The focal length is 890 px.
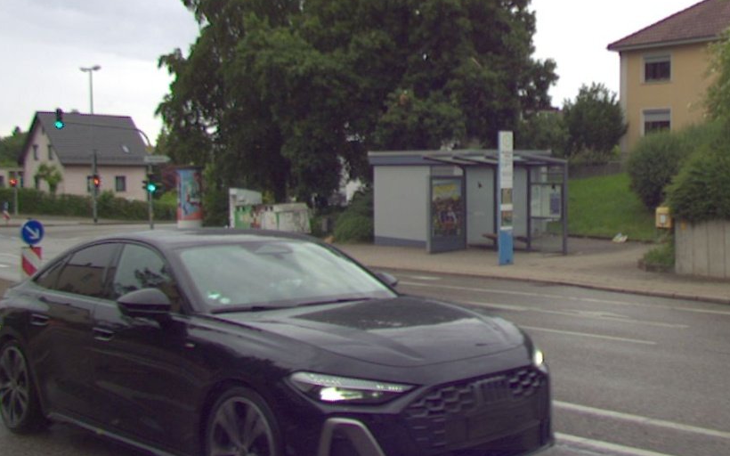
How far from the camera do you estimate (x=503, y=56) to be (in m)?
35.7

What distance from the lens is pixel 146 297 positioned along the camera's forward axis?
7600mm

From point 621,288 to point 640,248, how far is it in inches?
332

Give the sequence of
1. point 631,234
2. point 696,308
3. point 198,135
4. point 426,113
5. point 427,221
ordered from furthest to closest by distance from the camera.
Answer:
point 198,135 > point 426,113 > point 427,221 > point 631,234 > point 696,308

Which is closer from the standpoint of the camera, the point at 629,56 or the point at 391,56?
the point at 391,56

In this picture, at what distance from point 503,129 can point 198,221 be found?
711 inches

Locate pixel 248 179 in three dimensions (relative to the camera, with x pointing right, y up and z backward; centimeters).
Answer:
(-573, 241, -4616)

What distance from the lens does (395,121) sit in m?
34.6

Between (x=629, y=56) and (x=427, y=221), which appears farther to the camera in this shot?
(x=629, y=56)

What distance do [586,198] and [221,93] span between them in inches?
802

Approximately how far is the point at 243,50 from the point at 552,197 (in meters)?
27.5

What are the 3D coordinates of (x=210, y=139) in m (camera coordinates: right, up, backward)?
(-8.13, 4.65, -49.27)

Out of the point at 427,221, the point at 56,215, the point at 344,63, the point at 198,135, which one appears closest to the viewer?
the point at 427,221

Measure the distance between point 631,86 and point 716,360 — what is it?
1558 inches

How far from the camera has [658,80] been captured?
45.4 meters

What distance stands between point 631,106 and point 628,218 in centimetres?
1845

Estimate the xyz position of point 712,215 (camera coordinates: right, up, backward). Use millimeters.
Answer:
(7161, 248, -17526)

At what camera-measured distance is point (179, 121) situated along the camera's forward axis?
4723cm

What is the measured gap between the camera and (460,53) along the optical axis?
3626 centimetres

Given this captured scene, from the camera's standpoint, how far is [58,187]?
80.1 m

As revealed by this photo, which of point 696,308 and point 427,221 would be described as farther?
point 427,221

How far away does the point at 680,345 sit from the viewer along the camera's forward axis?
10.9 m

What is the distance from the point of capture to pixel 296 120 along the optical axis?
39.9 meters
